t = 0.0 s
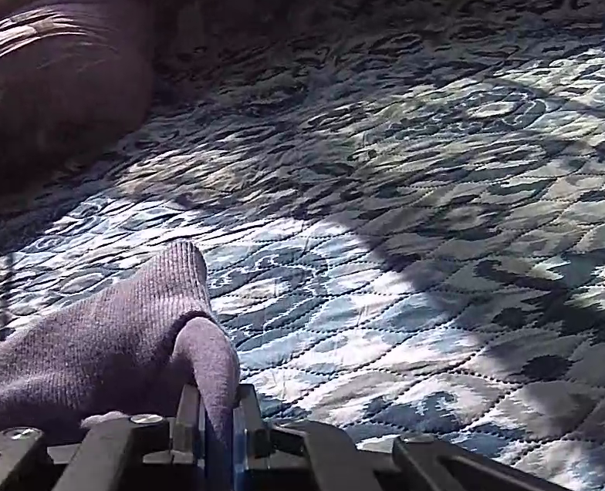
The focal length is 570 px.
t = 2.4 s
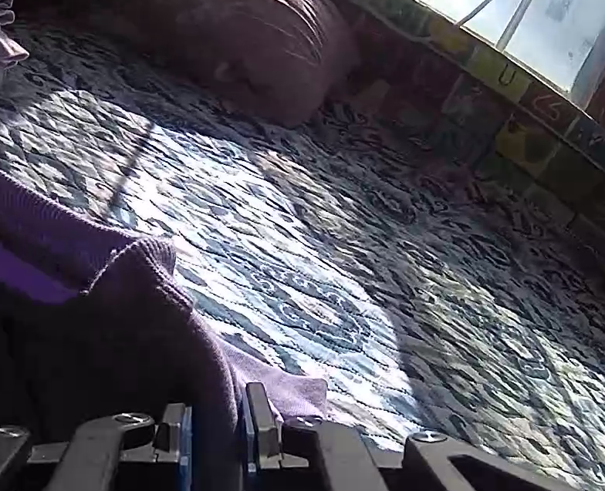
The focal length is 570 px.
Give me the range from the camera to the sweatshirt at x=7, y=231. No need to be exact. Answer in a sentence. The camera sees the sweatshirt at x=7, y=231 at a depth of 15 centimetres.
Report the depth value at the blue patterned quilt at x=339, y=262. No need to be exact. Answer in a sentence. Measured from the camera, the blue patterned quilt at x=339, y=262 is 80 centimetres away.
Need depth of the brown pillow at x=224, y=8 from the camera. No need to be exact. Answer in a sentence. The brown pillow at x=224, y=8 has a depth from the camera of 117 centimetres.
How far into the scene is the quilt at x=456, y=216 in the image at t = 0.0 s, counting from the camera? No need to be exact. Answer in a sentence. The distance between the camera and the quilt at x=456, y=216 in the image at t = 0.0 s comes out to 52 centimetres.
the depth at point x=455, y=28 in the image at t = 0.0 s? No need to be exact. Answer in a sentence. The estimated depth of point x=455, y=28 in the image at t = 0.0 s from the camera is 108 centimetres.
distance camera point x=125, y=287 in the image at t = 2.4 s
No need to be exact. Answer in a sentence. The distance from the camera to point x=125, y=287 in the image at t = 2.4 s is 14 centimetres.
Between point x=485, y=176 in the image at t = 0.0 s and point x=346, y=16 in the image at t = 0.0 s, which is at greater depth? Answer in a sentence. Comparing point x=485, y=176 in the image at t = 0.0 s with point x=346, y=16 in the image at t = 0.0 s, the object at greater depth is point x=346, y=16 in the image at t = 0.0 s.
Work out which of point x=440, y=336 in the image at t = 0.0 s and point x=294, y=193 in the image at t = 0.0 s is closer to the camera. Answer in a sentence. Weighing point x=440, y=336 in the image at t = 0.0 s against point x=294, y=193 in the image at t = 0.0 s for camera distance, the nearer is point x=440, y=336 in the image at t = 0.0 s.
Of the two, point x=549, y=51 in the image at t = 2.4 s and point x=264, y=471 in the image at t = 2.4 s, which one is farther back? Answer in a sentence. Checking point x=549, y=51 in the image at t = 2.4 s against point x=264, y=471 in the image at t = 2.4 s, the farther from the camera turns out to be point x=549, y=51 in the image at t = 2.4 s.
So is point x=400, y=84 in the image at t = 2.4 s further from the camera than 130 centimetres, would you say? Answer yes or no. Yes
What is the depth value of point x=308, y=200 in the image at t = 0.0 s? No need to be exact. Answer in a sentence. Point x=308, y=200 in the image at t = 0.0 s has a depth from the camera of 63 centimetres.
